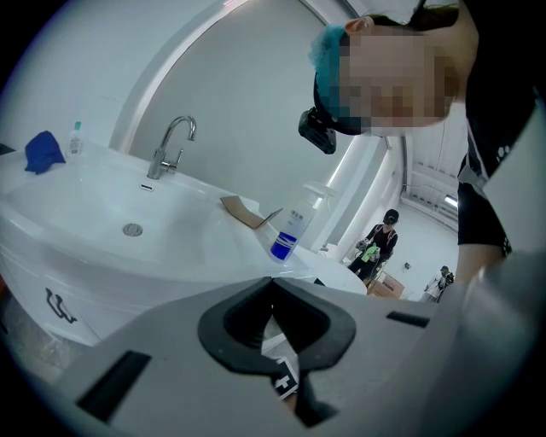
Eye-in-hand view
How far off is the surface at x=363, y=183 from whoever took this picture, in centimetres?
169.4 centimetres

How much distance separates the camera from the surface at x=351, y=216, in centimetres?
194.0 centimetres

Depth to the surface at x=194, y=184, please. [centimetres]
51.2 centimetres

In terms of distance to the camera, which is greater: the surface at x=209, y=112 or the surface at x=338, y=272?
the surface at x=338, y=272

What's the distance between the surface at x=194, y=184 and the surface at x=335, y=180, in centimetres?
133.1 centimetres

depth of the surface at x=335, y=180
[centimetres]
130.3 centimetres

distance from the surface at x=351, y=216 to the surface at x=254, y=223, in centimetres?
199.4 centimetres

